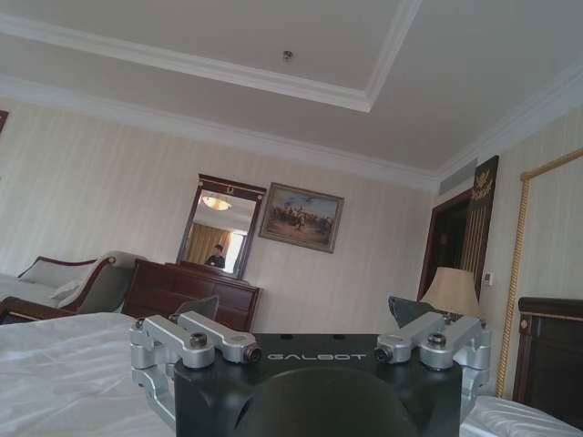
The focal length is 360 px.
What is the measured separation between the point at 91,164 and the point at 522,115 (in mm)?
4055

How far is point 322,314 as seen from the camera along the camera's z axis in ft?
11.886

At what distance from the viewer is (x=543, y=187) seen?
82.32 inches

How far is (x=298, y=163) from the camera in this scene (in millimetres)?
3924

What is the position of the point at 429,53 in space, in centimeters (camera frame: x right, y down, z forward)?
(87.2, -103.5, 217.6)

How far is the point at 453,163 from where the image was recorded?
11.423ft

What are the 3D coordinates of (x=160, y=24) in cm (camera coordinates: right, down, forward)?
(-94.5, -147.4, 263.7)

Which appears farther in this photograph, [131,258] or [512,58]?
[131,258]

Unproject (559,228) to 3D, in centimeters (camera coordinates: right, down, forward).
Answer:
(144.0, 3.5, 187.1)

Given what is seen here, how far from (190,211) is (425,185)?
2.549 m

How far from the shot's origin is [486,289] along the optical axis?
2.426m

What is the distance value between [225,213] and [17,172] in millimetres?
2343

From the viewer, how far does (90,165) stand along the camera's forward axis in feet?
12.783

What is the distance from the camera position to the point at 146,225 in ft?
12.394

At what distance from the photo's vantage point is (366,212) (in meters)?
3.827

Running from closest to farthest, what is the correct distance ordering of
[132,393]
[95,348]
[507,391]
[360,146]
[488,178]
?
[132,393], [95,348], [507,391], [488,178], [360,146]

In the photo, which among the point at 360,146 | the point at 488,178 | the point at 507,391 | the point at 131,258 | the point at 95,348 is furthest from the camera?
the point at 360,146

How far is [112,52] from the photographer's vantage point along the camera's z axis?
2.995 m

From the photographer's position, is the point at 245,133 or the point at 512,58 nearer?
the point at 512,58

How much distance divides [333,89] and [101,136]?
266.2cm

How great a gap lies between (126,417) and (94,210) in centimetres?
356.8

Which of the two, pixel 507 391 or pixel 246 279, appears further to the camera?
pixel 246 279

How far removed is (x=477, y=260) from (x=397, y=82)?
1.420 metres
